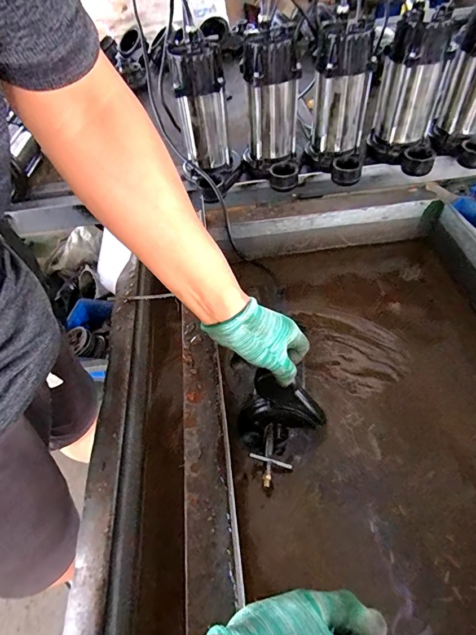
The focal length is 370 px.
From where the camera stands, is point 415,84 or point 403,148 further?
point 403,148

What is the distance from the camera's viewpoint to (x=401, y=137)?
72.7cm

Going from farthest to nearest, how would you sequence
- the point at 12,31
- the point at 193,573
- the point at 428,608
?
the point at 428,608 > the point at 193,573 > the point at 12,31

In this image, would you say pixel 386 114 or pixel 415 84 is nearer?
pixel 415 84

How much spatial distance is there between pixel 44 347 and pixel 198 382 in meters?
0.184

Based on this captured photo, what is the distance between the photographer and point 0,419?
39.8 cm

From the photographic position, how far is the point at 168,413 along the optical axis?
2.022ft

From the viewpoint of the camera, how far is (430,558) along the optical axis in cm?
47.8

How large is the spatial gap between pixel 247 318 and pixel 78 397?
0.448 metres

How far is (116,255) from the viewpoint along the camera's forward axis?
4.879 ft

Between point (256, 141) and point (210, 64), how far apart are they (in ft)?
0.507

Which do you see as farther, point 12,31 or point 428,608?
point 428,608

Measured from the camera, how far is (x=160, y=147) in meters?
0.367

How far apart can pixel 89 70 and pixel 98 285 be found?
4.056 ft

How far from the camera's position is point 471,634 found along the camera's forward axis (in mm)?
423

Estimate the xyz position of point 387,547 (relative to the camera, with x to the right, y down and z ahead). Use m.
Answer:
(0.198, 0.305, 0.494)

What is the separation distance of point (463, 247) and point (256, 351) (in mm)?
443

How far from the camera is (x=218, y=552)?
343 mm

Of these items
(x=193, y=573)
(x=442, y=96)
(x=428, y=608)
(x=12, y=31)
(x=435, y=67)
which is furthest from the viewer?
(x=442, y=96)

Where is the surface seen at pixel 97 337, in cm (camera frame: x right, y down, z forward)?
(-53.2, 7.6, 141.0)

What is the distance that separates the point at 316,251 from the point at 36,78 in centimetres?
55.5

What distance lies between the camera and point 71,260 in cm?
168.1

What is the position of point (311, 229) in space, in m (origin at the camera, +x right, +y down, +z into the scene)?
(0.137, -0.164, 0.698)
